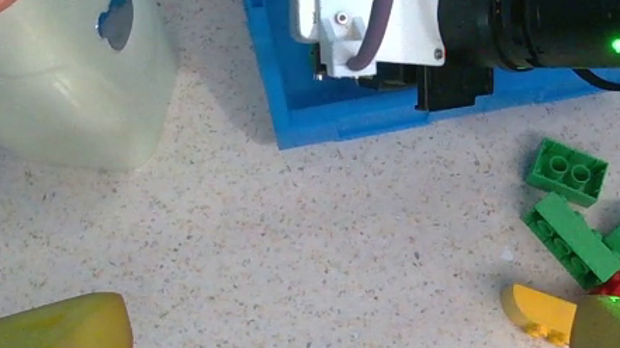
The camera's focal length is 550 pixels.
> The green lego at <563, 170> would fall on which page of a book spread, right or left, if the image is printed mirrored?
Left.
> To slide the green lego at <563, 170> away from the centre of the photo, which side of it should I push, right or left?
Left.
